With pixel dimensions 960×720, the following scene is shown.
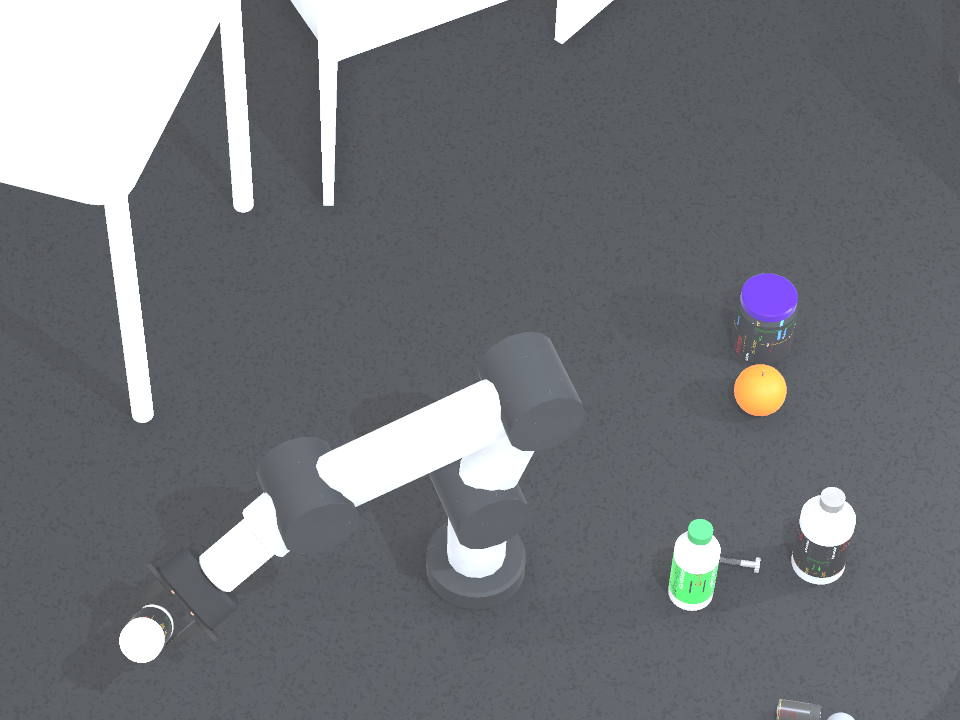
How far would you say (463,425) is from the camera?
117.54 inches

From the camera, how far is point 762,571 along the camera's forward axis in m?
3.27

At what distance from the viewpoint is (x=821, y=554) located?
126.28 inches

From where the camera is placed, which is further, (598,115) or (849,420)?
(598,115)

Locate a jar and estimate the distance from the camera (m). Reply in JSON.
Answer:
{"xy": [765, 319], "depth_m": 3.395}

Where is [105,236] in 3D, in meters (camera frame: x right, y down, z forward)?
(-0.512, -0.169, 3.579)

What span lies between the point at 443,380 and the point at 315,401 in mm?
171

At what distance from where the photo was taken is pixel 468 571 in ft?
10.50

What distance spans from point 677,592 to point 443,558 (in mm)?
290

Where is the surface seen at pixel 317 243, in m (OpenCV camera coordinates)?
(-0.222, -0.159, 3.581)

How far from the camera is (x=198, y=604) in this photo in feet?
10.07

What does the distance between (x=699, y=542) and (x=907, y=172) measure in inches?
31.88

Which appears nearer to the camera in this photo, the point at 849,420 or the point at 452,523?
the point at 452,523

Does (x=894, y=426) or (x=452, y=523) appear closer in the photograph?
(x=452, y=523)

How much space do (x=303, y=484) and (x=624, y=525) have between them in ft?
1.61

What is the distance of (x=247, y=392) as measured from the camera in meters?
3.42

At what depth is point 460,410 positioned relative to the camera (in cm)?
298.8

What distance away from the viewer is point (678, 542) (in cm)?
316.9
